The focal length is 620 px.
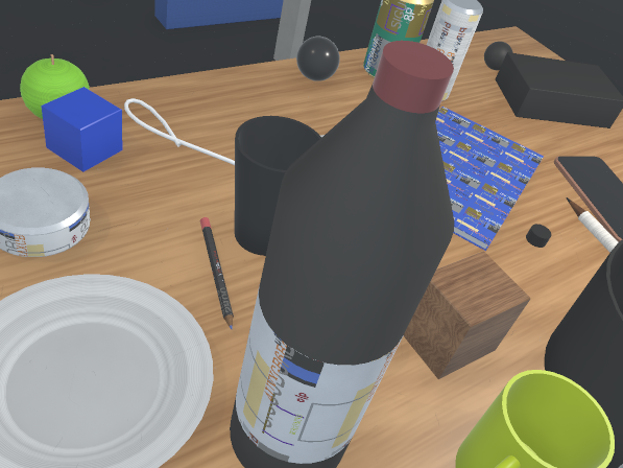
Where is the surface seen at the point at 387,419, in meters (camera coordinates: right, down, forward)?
(0.060, 0.146, 0.490)

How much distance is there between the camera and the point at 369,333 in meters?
0.31

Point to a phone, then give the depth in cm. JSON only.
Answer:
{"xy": [604, 195], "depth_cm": 76.1}

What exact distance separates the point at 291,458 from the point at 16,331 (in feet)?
0.76

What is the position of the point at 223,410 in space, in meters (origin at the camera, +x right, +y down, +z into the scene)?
(-0.066, 0.132, 0.468)

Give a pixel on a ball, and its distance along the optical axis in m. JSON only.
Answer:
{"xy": [496, 54], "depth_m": 0.933}

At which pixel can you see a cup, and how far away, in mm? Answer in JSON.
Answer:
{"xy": [263, 181], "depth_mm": 514}

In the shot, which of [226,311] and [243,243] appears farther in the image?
[243,243]

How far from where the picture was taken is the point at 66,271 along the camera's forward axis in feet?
1.74

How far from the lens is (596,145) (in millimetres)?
860

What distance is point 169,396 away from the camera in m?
0.46

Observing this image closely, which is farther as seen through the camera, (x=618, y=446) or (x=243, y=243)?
(x=243, y=243)

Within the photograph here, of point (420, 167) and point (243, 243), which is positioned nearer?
point (420, 167)

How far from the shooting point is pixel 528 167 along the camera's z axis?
769mm

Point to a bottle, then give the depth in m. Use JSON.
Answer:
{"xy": [344, 272], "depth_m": 0.281}

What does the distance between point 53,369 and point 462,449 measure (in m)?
0.31

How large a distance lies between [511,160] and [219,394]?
0.49 m

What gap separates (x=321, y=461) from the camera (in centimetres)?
41.3

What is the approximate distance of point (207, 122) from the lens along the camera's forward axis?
720 millimetres

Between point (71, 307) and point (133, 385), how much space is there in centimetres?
8.5

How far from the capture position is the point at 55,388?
17.73 inches
